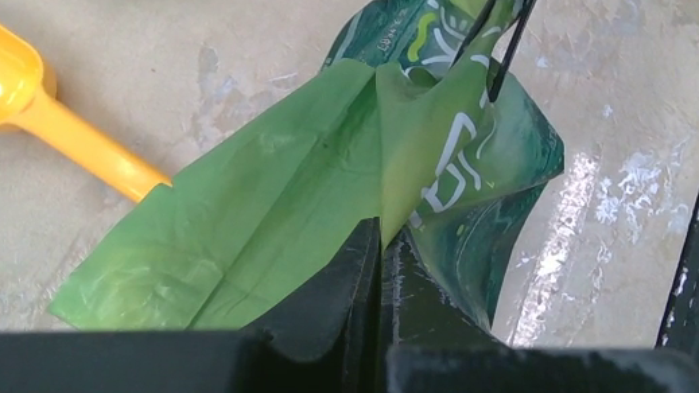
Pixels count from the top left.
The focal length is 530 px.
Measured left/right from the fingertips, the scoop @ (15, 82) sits 8.9in to the left.
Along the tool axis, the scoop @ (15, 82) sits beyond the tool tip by 6.0in.
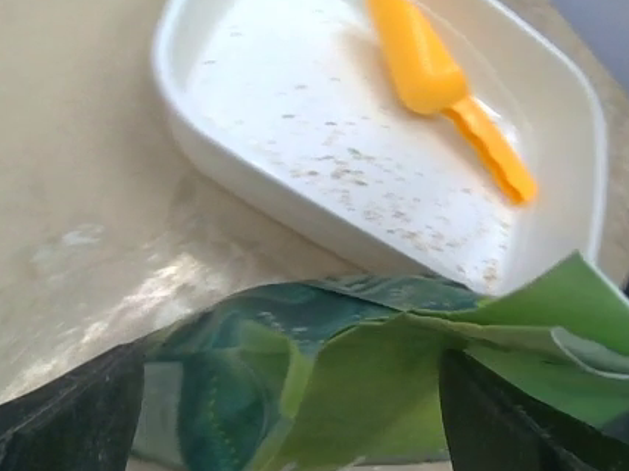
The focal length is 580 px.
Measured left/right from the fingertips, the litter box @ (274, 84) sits 1.1in to the left.
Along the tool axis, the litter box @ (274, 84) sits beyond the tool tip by 13.2in.
